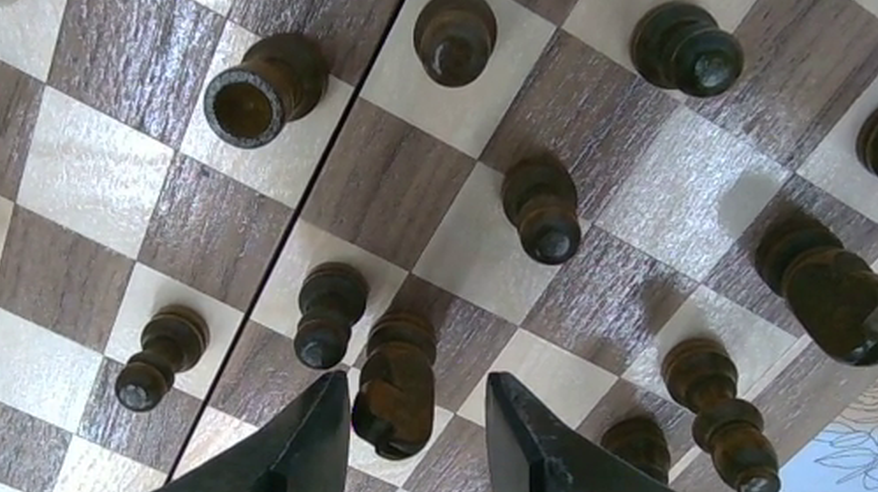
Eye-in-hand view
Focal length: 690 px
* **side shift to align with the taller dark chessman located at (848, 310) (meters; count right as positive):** 0.08
